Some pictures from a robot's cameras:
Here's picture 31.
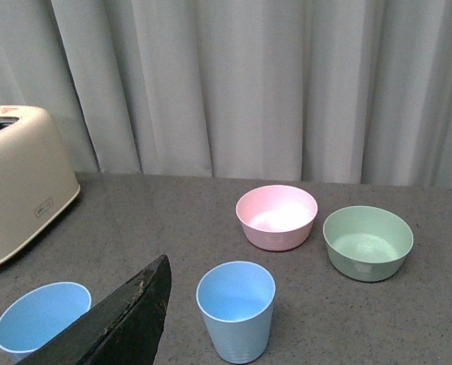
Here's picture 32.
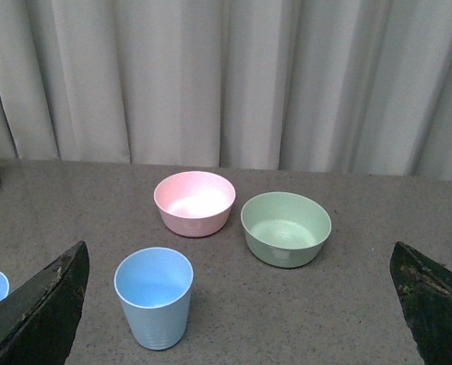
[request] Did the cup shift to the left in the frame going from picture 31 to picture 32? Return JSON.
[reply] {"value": "yes"}
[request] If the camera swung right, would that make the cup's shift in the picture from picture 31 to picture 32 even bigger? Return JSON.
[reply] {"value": "yes"}
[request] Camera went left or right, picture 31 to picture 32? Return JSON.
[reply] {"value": "right"}
